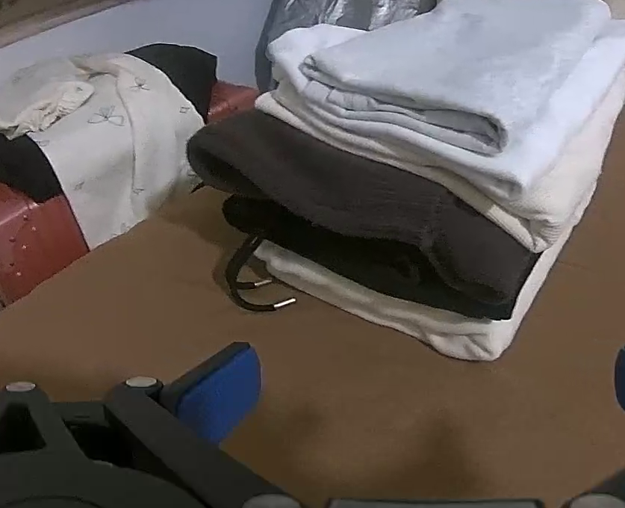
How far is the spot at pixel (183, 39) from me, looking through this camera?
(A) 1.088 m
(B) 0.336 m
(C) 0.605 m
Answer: (A) 1.088 m
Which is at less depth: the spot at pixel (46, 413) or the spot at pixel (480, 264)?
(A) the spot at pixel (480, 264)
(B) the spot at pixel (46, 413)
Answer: (B) the spot at pixel (46, 413)
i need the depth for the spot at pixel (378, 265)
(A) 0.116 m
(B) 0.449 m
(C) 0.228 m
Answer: (B) 0.449 m
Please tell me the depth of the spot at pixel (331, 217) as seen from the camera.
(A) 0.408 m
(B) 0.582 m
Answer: (A) 0.408 m
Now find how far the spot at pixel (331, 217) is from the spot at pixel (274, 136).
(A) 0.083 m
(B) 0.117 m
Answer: (A) 0.083 m
